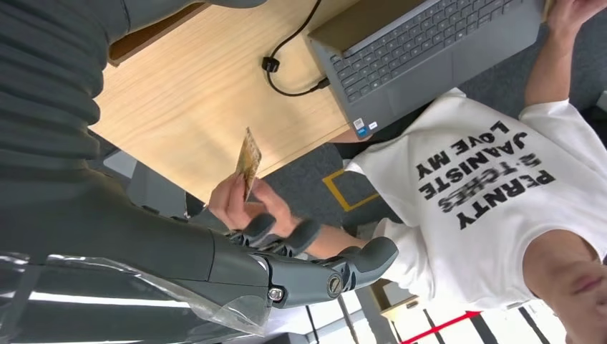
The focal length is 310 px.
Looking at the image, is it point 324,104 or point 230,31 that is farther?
point 324,104

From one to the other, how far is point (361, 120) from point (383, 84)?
0.242 ft

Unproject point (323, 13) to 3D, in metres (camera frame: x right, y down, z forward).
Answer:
(0.026, -0.207, 0.392)

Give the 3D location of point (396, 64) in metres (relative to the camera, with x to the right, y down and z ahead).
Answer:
(0.146, -0.173, 0.480)

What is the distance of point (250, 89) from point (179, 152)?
0.517ft

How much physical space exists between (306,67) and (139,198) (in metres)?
0.967

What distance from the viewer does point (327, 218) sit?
8.092ft

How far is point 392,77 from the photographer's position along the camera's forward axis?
0.498 metres

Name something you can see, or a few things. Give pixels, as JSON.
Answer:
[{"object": "gold card", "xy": [248, 160]}]

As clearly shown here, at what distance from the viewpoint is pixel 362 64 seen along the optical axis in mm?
461

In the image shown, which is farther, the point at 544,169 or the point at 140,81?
the point at 544,169

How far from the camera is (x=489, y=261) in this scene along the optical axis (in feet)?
1.811

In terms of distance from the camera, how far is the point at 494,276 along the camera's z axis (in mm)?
545

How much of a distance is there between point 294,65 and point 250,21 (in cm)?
8.9

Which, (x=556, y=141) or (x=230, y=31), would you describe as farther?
(x=556, y=141)

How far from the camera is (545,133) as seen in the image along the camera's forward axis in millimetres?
600

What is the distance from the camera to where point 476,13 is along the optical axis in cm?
44.6

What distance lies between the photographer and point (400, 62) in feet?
1.573
